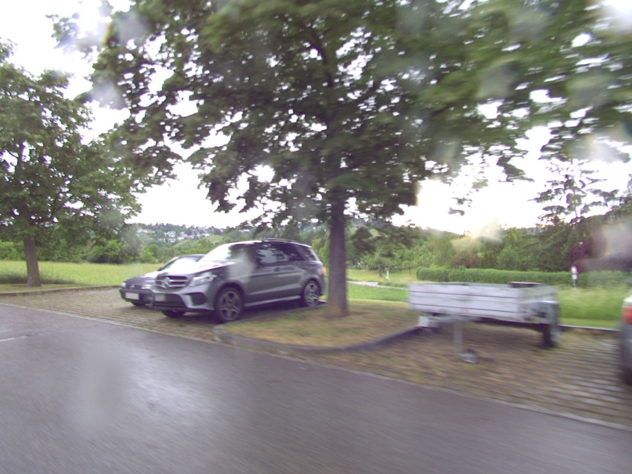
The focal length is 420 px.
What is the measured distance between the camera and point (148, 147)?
8353 millimetres

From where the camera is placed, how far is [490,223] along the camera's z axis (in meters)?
55.5

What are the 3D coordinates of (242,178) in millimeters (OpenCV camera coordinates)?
(-1745, -1334, 9810)

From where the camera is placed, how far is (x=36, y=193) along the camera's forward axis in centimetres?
1560

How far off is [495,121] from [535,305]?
231 cm

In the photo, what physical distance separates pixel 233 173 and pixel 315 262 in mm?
3176

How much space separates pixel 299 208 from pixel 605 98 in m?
6.69

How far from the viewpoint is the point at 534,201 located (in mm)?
44046

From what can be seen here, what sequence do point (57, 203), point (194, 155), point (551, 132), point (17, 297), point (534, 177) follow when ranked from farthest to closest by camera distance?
point (57, 203)
point (17, 297)
point (534, 177)
point (194, 155)
point (551, 132)

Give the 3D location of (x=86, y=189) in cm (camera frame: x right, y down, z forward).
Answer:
(-869, -176, 1532)

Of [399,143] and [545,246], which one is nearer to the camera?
[399,143]

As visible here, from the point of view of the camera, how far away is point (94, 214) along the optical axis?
18.8m

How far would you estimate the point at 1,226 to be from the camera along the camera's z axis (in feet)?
53.1

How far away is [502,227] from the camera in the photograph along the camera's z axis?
178 ft

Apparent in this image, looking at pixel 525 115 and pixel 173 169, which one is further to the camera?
pixel 173 169

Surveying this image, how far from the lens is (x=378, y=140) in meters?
6.56

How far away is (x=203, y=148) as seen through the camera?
7020 millimetres

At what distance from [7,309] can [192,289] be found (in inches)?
233

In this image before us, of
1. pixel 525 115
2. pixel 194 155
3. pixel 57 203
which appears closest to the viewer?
pixel 525 115

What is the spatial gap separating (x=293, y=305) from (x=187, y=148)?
485cm

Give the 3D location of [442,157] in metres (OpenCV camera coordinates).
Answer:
(1.77, -1.08, 6.12)

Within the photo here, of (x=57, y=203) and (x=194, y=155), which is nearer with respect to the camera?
(x=194, y=155)

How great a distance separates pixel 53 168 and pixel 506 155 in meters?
19.0
